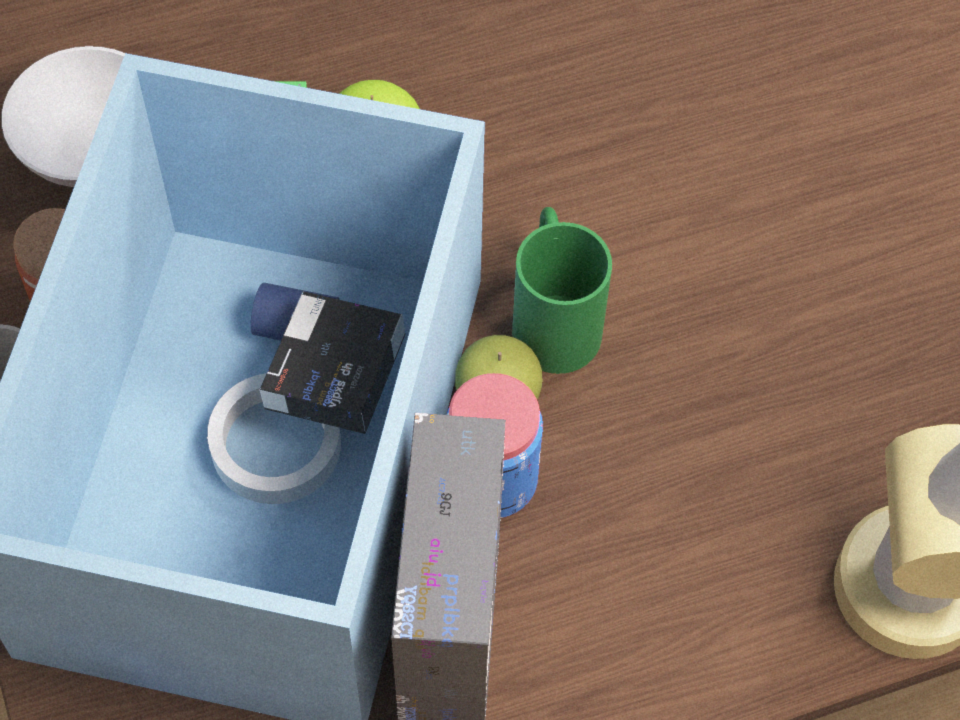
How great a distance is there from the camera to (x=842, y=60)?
1654mm

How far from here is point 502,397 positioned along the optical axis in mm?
1373

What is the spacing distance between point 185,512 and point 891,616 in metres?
0.520

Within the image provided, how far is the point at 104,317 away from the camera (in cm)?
141.5

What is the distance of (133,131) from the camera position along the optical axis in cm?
139.4

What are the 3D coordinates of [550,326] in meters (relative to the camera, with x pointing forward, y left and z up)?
(1.446, -0.052, 0.025)

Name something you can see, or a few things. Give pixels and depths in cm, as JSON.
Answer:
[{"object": "box", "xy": [333, 362], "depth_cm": 142.3}]

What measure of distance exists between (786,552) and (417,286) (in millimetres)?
356

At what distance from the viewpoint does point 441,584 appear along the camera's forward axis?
3.923 feet

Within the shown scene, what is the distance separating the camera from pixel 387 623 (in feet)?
4.529

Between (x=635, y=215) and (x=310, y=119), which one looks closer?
(x=310, y=119)

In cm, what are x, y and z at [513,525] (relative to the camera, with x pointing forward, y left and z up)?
(145.1, -2.5, -12.3)

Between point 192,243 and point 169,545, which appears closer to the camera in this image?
point 169,545

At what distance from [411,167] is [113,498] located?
333mm

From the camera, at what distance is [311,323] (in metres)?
1.443

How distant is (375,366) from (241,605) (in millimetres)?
282

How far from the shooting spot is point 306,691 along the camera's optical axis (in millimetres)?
1313

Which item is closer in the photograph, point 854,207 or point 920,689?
point 854,207
